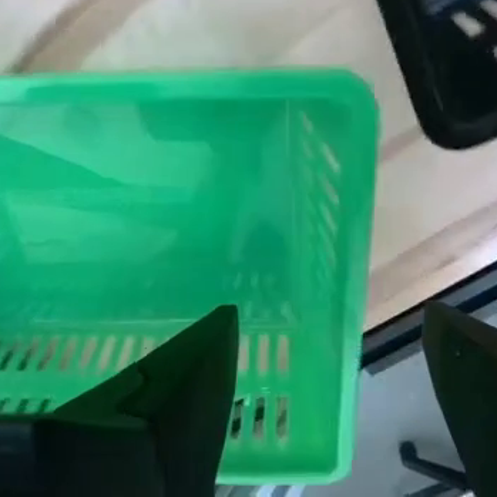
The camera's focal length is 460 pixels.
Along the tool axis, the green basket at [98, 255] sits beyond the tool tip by 0.05 m.
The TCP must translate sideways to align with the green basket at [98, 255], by 0.08 m left.
